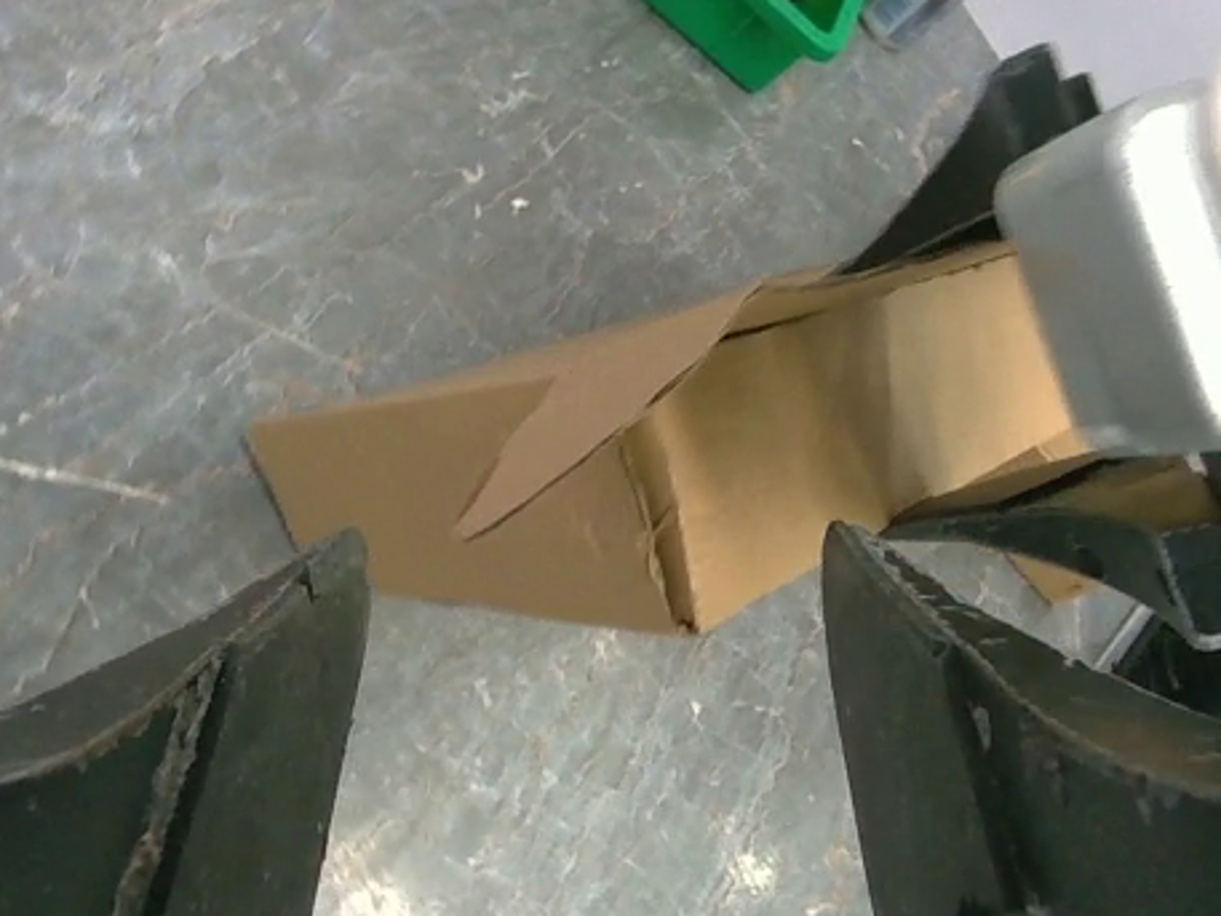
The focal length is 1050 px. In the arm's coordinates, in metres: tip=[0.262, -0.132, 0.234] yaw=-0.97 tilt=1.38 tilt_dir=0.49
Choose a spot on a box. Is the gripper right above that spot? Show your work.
Box: at (647, 474)
Where the gripper would land: (237, 774)
Offset right in the picture ≈ 0.038 m
Offset up in the picture ≈ 0.038 m
Picture right, in the arm's axes = (cos(yaw), sin(yaw)) = (cos(-0.97), sin(-0.97)) = (0.565, -0.825)
Picture up, in the arm's axes = (-sin(yaw), cos(yaw)) = (0.825, 0.565)
Move = offset right * picture right + offset up * picture up = 0.038 * (0.565, -0.825) + 0.038 * (0.825, 0.565) = (0.053, -0.010) m
Goal = tip + move = (0.262, -0.132) + (0.053, -0.010) = (0.315, -0.142) m
Distance to move = sqrt(0.053^2 + (-0.010)^2) = 0.054 m
Lined up (within 0.02 m)? 0.054 >= 0.02, so no
